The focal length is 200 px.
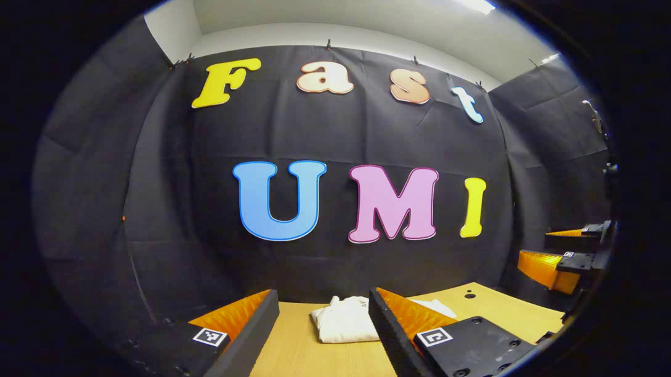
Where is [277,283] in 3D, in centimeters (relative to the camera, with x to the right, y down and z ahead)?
(-22.9, 43.1, 67.7)

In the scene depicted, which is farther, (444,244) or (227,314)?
(444,244)

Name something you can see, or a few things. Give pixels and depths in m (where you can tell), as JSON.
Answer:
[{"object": "black cloth wall", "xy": [177, 221], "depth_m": 0.596}, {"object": "light wooden table", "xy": [313, 375]}]

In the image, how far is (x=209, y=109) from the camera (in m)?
0.652

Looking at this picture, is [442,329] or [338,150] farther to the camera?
[338,150]

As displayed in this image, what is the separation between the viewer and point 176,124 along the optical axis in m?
0.629

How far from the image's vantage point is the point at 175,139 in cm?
62.6

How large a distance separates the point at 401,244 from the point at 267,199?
0.545 meters

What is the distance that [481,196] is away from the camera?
0.758 metres

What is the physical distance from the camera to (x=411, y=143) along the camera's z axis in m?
0.734

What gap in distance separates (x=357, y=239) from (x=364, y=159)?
336 mm

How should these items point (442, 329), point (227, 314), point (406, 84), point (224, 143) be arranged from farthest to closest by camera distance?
1. point (406, 84)
2. point (224, 143)
3. point (227, 314)
4. point (442, 329)

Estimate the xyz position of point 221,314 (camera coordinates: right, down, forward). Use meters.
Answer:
(-0.066, 0.083, 0.078)

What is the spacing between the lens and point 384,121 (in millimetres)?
729

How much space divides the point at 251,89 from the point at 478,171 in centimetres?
110.3

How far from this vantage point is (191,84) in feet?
2.099

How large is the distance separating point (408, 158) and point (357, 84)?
1.358 ft

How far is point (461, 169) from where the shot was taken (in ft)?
2.464
